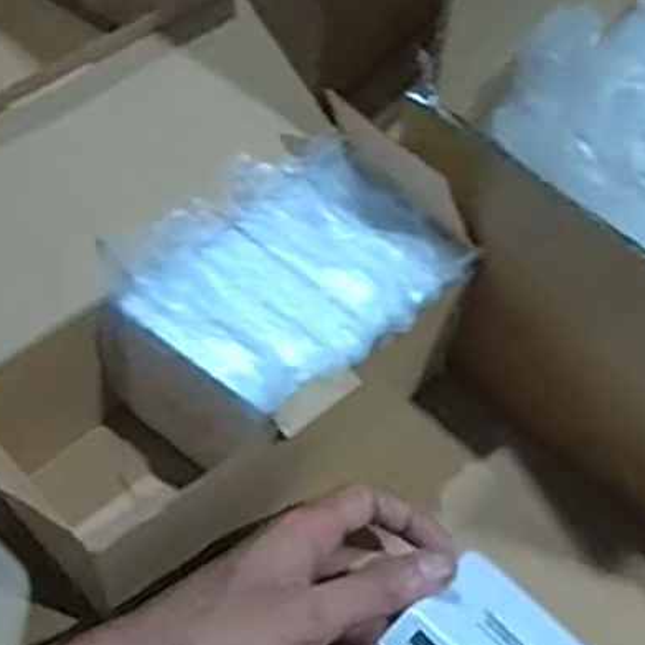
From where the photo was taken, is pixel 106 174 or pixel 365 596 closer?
pixel 365 596

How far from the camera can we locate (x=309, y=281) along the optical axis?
0.423 metres

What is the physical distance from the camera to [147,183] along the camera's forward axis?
0.423 m

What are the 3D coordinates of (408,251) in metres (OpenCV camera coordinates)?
(0.038, -0.031, 0.435)

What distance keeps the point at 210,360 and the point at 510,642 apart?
161 mm

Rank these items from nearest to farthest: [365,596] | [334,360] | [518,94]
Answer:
[365,596] < [334,360] < [518,94]

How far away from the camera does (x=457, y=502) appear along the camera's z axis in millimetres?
479

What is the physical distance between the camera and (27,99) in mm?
412

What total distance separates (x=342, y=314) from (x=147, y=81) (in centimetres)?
13.7

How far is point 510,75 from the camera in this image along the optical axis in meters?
0.444

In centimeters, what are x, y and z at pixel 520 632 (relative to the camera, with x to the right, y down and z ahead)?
(7.6, 12.0, 38.0)

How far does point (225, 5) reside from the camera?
0.457 m

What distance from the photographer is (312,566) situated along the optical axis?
37.0 centimetres

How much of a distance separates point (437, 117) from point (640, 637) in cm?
24.6

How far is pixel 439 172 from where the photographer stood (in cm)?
41.5

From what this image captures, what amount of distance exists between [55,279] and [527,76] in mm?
225

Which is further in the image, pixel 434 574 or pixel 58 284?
pixel 58 284

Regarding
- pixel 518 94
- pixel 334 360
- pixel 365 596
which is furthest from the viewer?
pixel 518 94

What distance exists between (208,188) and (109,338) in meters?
0.081

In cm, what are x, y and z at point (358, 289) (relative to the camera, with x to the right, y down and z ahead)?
(1.6, -1.4, 42.4)

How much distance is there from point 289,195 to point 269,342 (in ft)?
0.244

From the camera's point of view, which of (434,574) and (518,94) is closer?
(434,574)

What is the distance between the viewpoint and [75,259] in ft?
1.357
